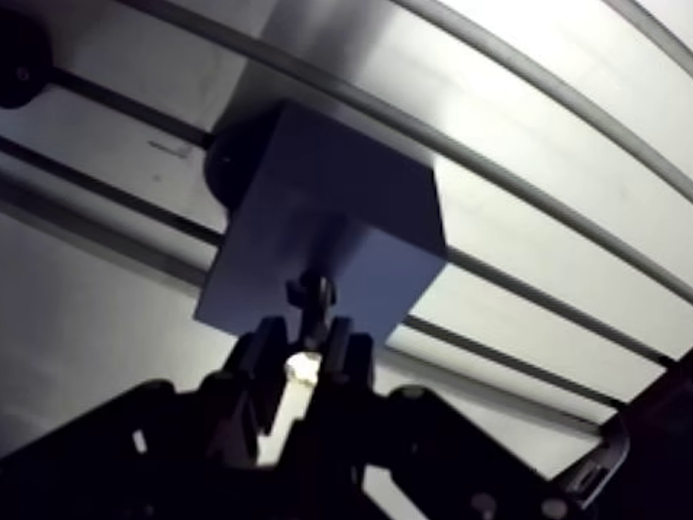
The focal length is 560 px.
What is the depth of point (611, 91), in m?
0.228
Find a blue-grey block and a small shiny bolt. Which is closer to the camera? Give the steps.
Blue-grey block: pixel (326, 196), depth ≈ 18.5 cm
Small shiny bolt: pixel (553, 506), depth ≈ 9.4 cm
Comparison: 9.4 < 18.5
Answer: small shiny bolt
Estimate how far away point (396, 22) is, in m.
0.207
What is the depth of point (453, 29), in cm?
21.6
